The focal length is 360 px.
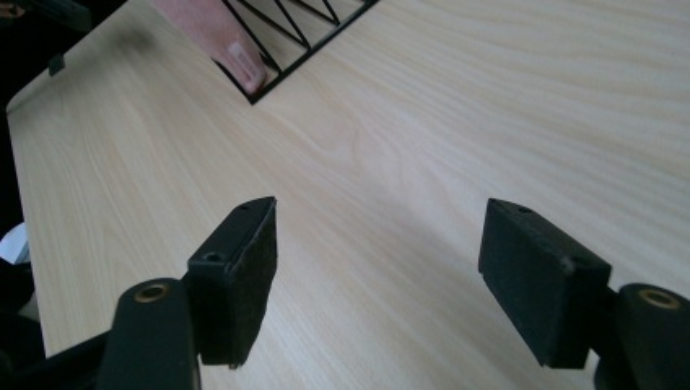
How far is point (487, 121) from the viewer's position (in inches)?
7.87

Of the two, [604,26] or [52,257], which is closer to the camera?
[604,26]

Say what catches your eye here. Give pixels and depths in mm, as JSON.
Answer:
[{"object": "small label", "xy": [246, 60], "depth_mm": 264}]

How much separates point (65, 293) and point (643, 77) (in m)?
0.392

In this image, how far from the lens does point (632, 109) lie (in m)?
0.174

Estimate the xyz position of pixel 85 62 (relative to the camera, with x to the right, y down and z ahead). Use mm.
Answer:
(-326, -167, 441)

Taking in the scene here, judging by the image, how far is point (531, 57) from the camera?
0.210 metres

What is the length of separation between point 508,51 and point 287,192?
164 millimetres

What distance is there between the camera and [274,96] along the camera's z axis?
0.277m

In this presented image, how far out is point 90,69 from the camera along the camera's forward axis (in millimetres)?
427

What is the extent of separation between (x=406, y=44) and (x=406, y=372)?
0.691 ft

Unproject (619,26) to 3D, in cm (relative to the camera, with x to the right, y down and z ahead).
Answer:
(15.6, -9.6, 20.0)

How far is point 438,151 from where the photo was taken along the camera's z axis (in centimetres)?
20.2

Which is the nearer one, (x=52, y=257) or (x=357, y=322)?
(x=357, y=322)

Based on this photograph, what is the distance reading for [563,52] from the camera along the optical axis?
203mm

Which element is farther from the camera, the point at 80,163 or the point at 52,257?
the point at 80,163

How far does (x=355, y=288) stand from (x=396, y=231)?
1.45 inches

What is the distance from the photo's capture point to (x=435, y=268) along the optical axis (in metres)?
0.173
